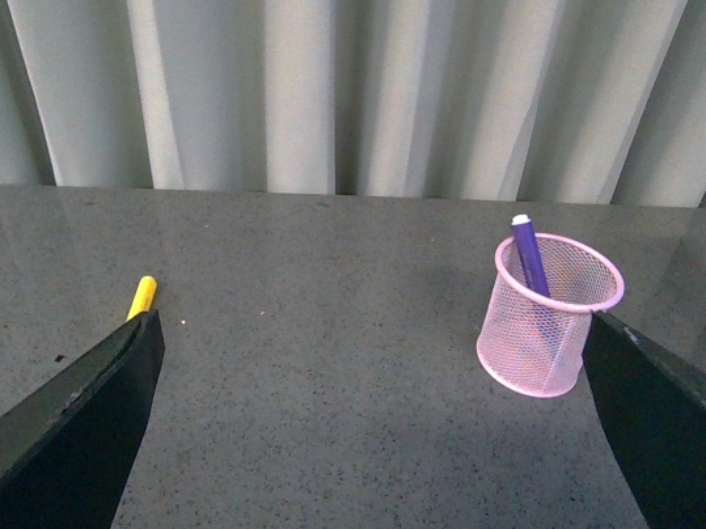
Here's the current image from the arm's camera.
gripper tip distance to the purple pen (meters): 0.322
